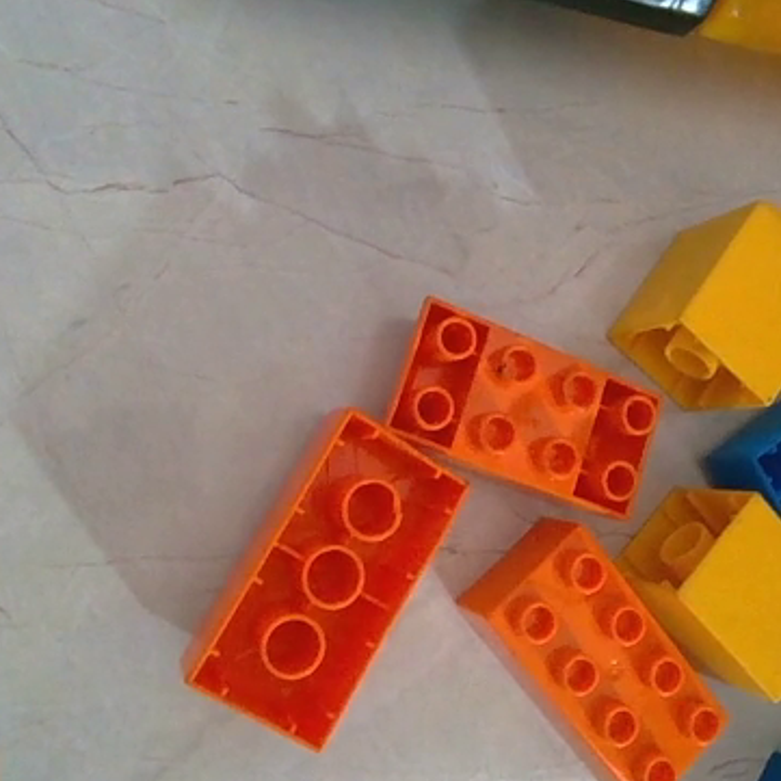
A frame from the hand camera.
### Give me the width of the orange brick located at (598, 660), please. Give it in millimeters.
33 millimeters

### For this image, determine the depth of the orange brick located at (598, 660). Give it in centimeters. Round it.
19 centimeters

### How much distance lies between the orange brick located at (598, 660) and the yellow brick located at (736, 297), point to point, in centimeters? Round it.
9 centimeters

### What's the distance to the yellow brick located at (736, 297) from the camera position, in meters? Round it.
0.20 meters

